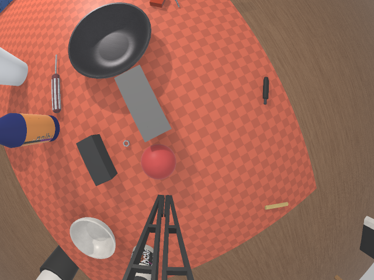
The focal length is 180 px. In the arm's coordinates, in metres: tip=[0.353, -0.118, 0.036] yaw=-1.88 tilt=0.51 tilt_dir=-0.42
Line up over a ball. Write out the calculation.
Ball: pixel (158, 161)
Where the gripper would land: (166, 164)
Gap right in the image ≈ -0.010 m
Gap up in the image ≈ 0.005 m
Image right, in the arm's axes = (cos(yaw), sin(yaw)) = (cos(-1.88), sin(-1.88)) = (-0.304, -0.953)
Image up, in the arm's axes = (-sin(yaw), cos(yaw)) = (0.953, -0.304)
Move = gap right * image right + gap up * image up = -0.010 * (-0.304, -0.953) + 0.005 * (0.953, -0.304) = (0.008, 0.008) m
Goal = tip + move = (0.353, -0.118) + (0.008, 0.008) = (0.361, -0.110) m
Length of the move = sqrt(0.008^2 + 0.008^2) = 0.011 m
Lined up to begin with (within 0.02 m)? 0.011 < 0.02, so yes
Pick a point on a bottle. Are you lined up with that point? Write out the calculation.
Bottle: pixel (27, 129)
Where the gripper would land: (166, 164)
Gap right in the image ≈ -0.195 m
Gap up in the image ≈ 0.047 m
Image right, in the arm's axes = (cos(yaw), sin(yaw)) = (cos(-1.88), sin(-1.88)) = (-0.304, -0.953)
Image up, in the arm's axes = (-sin(yaw), cos(yaw)) = (0.953, -0.304)
Move = gap right * image right + gap up * image up = -0.195 * (-0.304, -0.953) + 0.047 * (0.953, -0.304) = (0.104, 0.172) m
Goal = tip + move = (0.353, -0.118) + (0.104, 0.172) = (0.457, 0.054) m
Length of the move = sqrt(0.104^2 + 0.172^2) = 0.201 m
Lined up (within 0.02 m)? 0.201 >= 0.02, so no
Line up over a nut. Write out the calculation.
Nut: pixel (124, 143)
Where the gripper would land: (166, 164)
Gap right in the image ≈ -0.068 m
Gap up in the image ≈ 0.023 m
Image right, in the arm's axes = (cos(yaw), sin(yaw)) = (cos(-1.88), sin(-1.88)) = (-0.304, -0.953)
Image up, in the arm's axes = (-sin(yaw), cos(yaw)) = (0.953, -0.304)
Move = gap right * image right + gap up * image up = -0.068 * (-0.304, -0.953) + 0.023 * (0.953, -0.304) = (0.043, 0.058) m
Goal = tip + move = (0.353, -0.118) + (0.043, 0.058) = (0.396, -0.060) m
Length of the move = sqrt(0.043^2 + 0.058^2) = 0.072 m
Lined up to begin with (within 0.02 m)? 0.072 >= 0.02, so no
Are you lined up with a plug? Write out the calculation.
Plug: pixel (265, 90)
Where the gripper would land: (166, 164)
Gap right in the image ≈ 0.166 m
Gap up in the image ≈ 0.120 m
Image right, in the arm's axes = (cos(yaw), sin(yaw)) = (cos(-1.88), sin(-1.88)) = (-0.304, -0.953)
Image up, in the arm's axes = (-sin(yaw), cos(yaw)) = (0.953, -0.304)
Move = gap right * image right + gap up * image up = 0.166 * (-0.304, -0.953) + 0.120 * (0.953, -0.304) = (0.064, -0.195) m
Goal = tip + move = (0.353, -0.118) + (0.064, -0.195) = (0.417, -0.313) m
Length of the move = sqrt(0.064^2 + (-0.195)^2) = 0.205 m
Lined up (within 0.02 m)? 0.205 >= 0.02, so no
